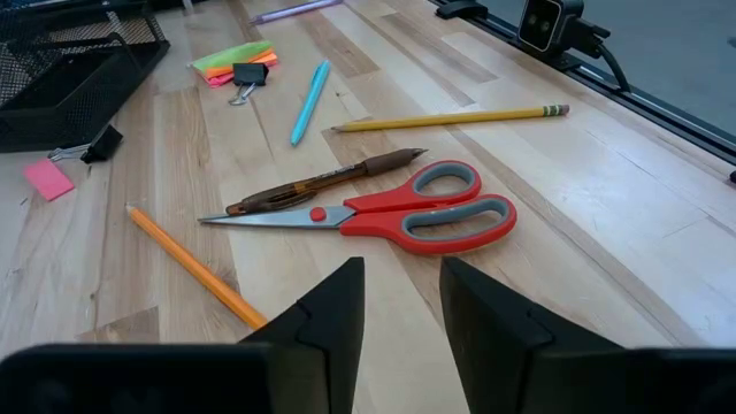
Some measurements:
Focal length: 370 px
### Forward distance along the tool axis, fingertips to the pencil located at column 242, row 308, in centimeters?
6.8 centimeters

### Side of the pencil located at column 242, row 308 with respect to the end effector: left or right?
left

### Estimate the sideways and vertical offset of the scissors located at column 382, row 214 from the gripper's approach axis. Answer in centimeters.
left: 0.3 centimeters and down: 2.5 centimeters

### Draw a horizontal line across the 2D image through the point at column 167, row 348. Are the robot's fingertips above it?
yes

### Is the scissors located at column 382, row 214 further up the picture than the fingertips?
yes

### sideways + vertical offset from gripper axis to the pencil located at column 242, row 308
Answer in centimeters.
left: 7.8 centimeters and down: 5.9 centimeters

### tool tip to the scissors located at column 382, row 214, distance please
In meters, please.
0.120 meters

